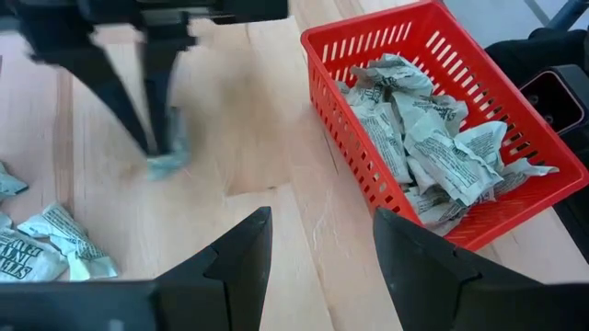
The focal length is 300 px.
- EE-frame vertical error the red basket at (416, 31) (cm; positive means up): 7.5
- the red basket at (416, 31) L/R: right
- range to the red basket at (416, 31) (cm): 21.9
